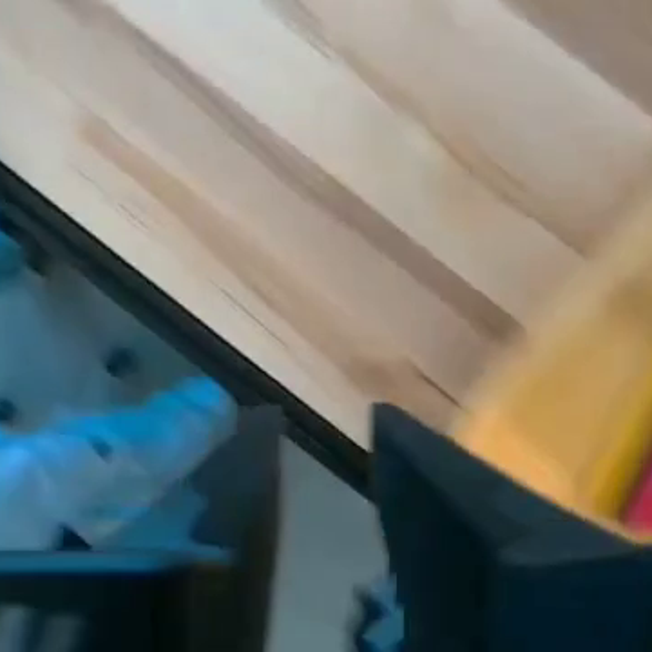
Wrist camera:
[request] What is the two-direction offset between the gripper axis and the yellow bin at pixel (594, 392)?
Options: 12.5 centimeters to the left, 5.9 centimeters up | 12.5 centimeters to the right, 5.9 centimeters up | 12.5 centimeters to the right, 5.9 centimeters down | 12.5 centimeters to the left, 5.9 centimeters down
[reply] 12.5 centimeters to the right, 5.9 centimeters down
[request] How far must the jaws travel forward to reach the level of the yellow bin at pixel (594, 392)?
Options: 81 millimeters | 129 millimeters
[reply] 129 millimeters
